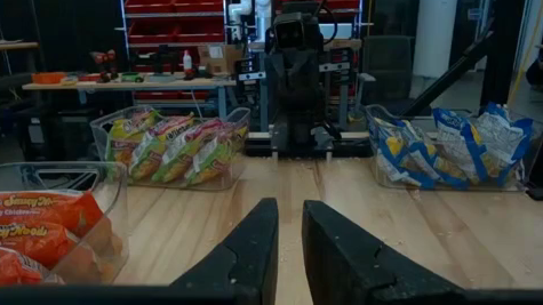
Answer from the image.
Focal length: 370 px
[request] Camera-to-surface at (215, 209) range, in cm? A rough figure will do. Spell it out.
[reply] fifty-four centimetres
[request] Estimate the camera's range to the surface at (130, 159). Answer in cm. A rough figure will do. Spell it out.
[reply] sixty-three centimetres
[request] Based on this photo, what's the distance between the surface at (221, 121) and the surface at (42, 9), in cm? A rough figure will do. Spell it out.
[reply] four hundred fifty-four centimetres
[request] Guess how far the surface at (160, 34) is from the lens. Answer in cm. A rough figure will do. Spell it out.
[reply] four hundred thirty-one centimetres
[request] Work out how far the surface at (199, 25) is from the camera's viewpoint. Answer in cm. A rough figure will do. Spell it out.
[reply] four hundred thirty-four centimetres
